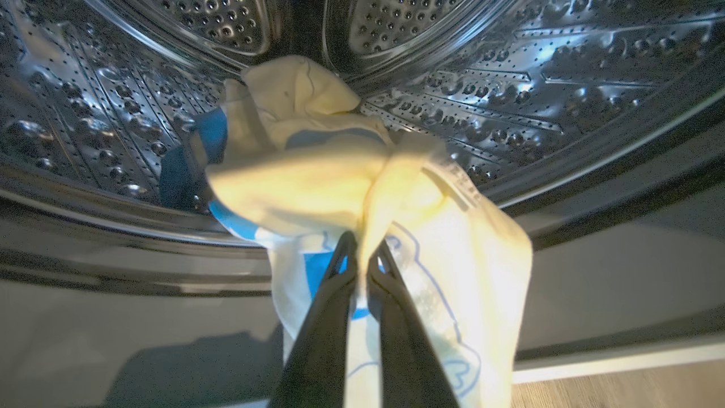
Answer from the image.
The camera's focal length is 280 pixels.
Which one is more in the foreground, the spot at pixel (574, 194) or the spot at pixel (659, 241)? the spot at pixel (659, 241)
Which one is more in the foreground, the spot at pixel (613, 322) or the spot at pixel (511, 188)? the spot at pixel (613, 322)
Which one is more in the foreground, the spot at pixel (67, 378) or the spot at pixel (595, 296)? the spot at pixel (67, 378)
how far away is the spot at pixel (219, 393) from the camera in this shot I'd say 5.0 in.
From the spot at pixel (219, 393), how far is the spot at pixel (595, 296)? 7.1 in
